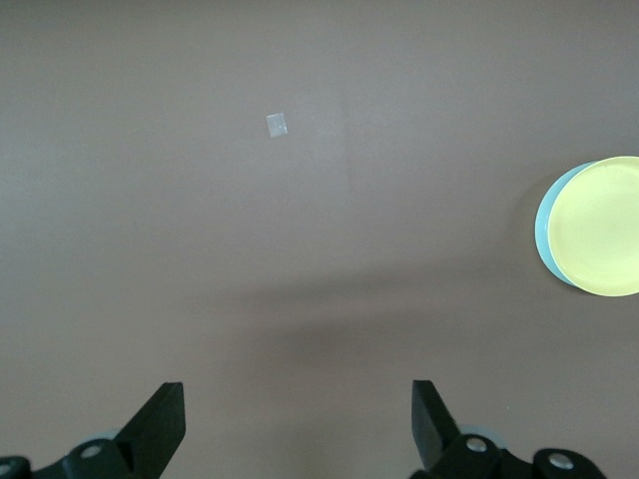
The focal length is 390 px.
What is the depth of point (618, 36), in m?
0.50
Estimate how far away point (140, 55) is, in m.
0.53
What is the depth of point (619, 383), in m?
0.56
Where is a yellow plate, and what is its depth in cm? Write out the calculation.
Location: (600, 228)
Edges: (593, 164), (593, 292)
Size in the image = 292 - 164 = 128 px
Real size ~ 17.6 cm
Distance from the camera = focal length * real size / size in the image = 390 * 17.6 / 128 = 53.6 cm
